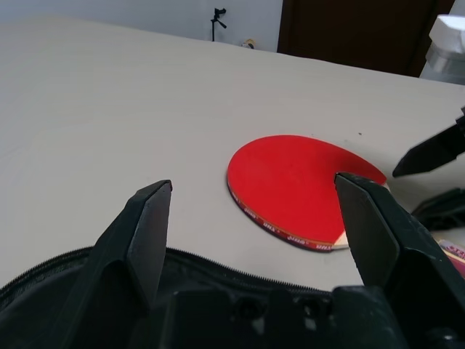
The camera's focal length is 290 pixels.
Under 13 cm from the camera, point (125, 247)?
Yes.
Is point (431, 263) more remote from the camera than point (164, 190)?
No.
What distance is point (200, 301) from the camera at? Round it.
About 6 cm.
What distance is point (433, 148) from the camera at? Round it.
About 27 cm.
